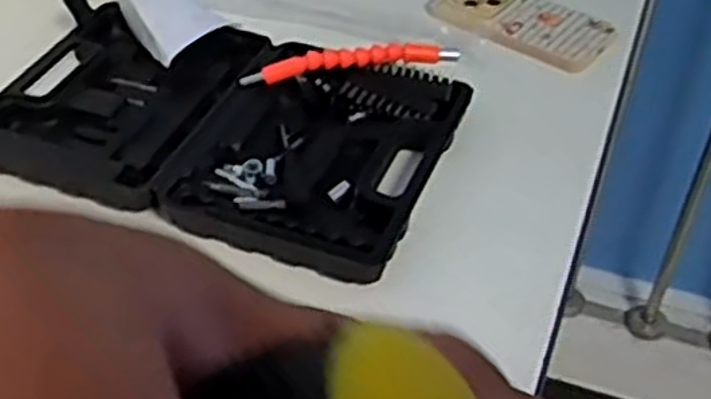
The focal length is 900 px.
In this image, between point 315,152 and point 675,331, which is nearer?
point 315,152

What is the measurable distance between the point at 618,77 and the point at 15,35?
2.211ft

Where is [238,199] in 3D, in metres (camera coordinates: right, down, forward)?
(-0.083, 0.000, 0.641)

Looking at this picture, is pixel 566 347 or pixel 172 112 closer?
pixel 172 112

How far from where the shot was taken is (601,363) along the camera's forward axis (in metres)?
1.447

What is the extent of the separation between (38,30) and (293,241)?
597 mm

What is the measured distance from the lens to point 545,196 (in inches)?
36.12

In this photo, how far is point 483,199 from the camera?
94.3 cm

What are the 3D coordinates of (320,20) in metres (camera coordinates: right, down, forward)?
(-0.033, -0.168, 0.846)

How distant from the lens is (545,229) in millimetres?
940

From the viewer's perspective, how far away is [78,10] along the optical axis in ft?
2.560

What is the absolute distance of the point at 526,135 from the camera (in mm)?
881

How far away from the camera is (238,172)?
663 millimetres

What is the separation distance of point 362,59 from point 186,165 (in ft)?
0.574

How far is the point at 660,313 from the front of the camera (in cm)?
144.5

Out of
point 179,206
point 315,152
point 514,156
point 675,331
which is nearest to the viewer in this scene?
point 179,206

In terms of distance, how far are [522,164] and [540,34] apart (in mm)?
141

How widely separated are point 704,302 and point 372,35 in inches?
34.85

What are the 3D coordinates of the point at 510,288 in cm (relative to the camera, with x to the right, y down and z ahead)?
(16.8, 9.6, 98.5)

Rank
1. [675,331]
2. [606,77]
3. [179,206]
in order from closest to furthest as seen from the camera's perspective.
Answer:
[179,206] → [606,77] → [675,331]

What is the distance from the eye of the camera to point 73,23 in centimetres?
79.8

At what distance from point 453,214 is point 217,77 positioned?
0.327 meters

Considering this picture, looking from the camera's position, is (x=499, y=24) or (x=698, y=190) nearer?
(x=499, y=24)
